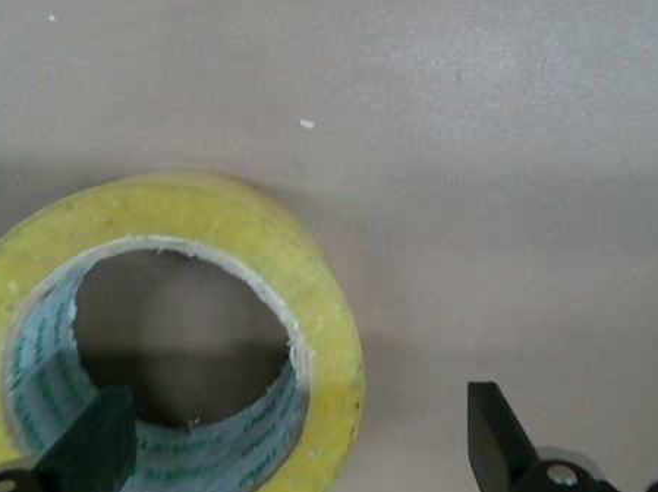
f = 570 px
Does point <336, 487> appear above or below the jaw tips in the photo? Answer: below
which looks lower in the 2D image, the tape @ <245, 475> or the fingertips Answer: the tape @ <245, 475>
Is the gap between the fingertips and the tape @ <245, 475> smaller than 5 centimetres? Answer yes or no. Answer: yes
